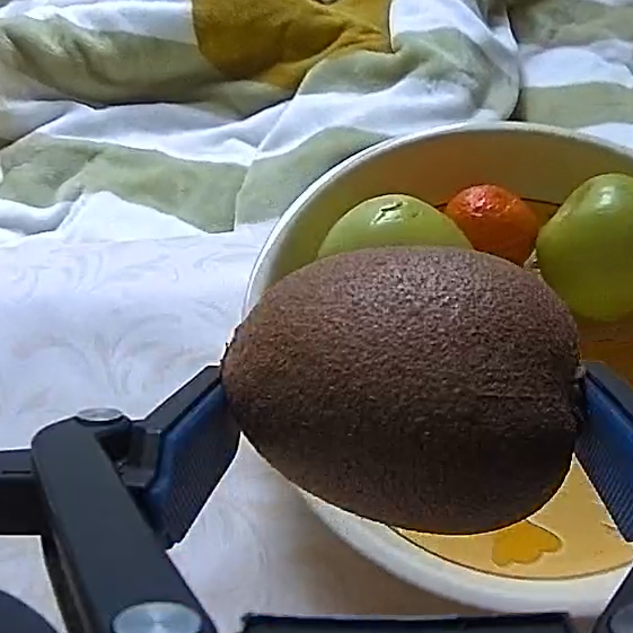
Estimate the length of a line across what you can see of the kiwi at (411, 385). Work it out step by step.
Physical size ≈ 4.6 cm
Edges: (338, 507), (490, 255)
Size in pixels = √((490 - 338)² + (507 - 255)²) = 294 px
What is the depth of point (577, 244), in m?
0.28
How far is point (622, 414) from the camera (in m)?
0.11
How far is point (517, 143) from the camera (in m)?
0.33
